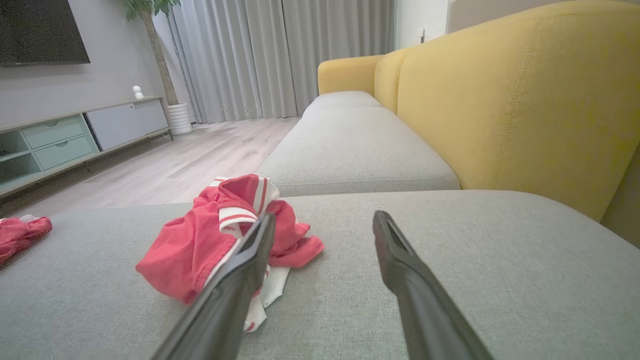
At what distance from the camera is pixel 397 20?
281.1 cm

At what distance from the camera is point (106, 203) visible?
1.422 m

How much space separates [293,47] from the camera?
321.9 centimetres

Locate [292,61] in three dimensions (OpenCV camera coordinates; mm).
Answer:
(-369, -1862, 3296)

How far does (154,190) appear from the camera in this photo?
5.044 feet

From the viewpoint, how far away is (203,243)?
21.4 cm

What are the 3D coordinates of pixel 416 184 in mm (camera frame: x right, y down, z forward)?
(231, -38, 593)

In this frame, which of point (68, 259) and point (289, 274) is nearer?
point (289, 274)

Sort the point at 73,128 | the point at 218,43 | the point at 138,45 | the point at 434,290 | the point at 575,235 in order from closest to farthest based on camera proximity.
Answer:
the point at 434,290 < the point at 575,235 < the point at 73,128 < the point at 138,45 < the point at 218,43

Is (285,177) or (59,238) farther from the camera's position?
(285,177)

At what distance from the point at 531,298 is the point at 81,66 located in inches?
127.51

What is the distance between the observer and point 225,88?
3.513 metres

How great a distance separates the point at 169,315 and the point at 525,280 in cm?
36.0

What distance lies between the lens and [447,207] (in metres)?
0.388

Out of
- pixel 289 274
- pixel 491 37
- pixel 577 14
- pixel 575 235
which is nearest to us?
pixel 289 274

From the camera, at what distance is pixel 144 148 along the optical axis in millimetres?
2623

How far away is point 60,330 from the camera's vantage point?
9.17 inches

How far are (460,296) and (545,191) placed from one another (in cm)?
46.7

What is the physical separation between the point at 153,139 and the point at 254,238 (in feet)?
11.698

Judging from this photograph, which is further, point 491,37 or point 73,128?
point 73,128

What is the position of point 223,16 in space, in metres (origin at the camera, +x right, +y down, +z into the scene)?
(-1.248, -2.369, 3.106)

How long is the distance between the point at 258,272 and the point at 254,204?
15.2 cm

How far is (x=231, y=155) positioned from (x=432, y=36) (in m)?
1.758
